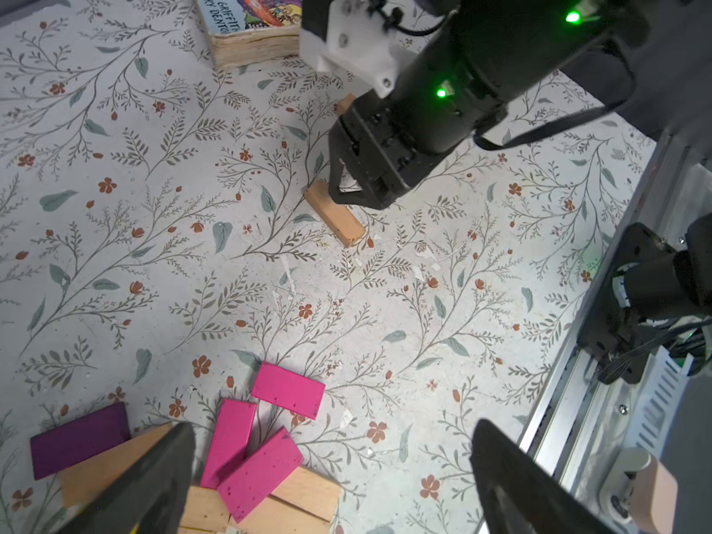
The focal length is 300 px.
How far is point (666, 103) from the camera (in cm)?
45.7
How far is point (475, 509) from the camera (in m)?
0.27
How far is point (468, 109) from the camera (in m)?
0.16
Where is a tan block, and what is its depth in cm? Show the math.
Location: (311, 492)
Edge pixels: (285, 479), (337, 504)
Size in pixels = √((337 - 285)² + (504 - 479)²) = 58 px
Physical size ≈ 4.6 cm
Distance = focal length × physical size / size in pixels = 300 × 4.6 / 58 = 23.8 cm
